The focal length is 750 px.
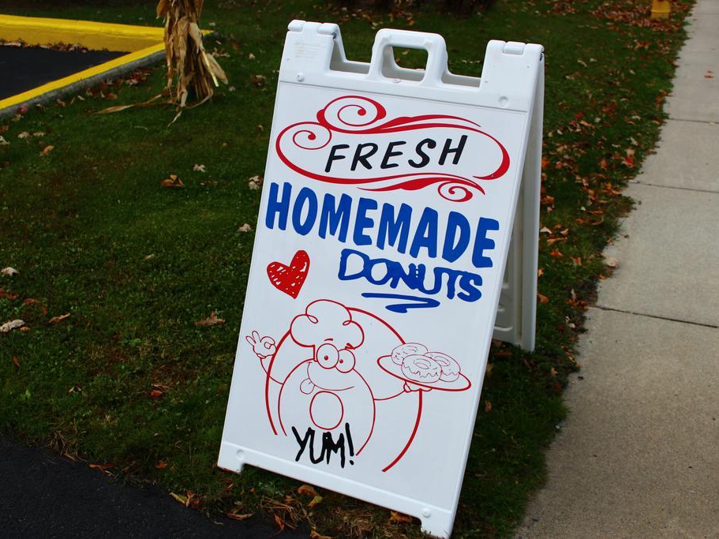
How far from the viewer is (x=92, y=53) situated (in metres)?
10.2

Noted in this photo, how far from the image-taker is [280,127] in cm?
298

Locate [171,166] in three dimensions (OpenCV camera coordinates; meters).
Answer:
(-1.57, -0.86, 6.24)

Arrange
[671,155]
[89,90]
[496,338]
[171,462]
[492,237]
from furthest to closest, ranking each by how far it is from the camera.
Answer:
[89,90] > [671,155] > [496,338] > [171,462] > [492,237]

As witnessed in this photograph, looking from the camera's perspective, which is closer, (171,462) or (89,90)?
(171,462)

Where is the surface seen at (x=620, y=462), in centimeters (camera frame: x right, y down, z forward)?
(116, 85, 335)

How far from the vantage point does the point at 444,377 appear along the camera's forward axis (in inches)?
112

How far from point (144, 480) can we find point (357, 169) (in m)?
1.65

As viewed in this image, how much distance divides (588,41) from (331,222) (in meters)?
8.84

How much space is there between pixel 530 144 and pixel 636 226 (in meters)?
2.90

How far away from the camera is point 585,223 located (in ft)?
18.0

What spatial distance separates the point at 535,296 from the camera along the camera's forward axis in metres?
3.51

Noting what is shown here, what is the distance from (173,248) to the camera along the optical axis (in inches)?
197

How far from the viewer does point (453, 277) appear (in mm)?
2780

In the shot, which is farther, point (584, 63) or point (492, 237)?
point (584, 63)

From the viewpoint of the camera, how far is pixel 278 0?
40.2ft

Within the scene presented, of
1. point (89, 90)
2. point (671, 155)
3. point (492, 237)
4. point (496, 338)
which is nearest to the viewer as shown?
point (492, 237)

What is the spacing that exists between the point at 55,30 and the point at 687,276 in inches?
361

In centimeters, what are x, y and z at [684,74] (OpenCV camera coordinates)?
(409, -245, 951)

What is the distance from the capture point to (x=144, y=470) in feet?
10.8

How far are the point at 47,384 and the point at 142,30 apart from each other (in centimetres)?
754

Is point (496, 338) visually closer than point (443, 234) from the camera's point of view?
No

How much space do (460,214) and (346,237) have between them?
461 millimetres
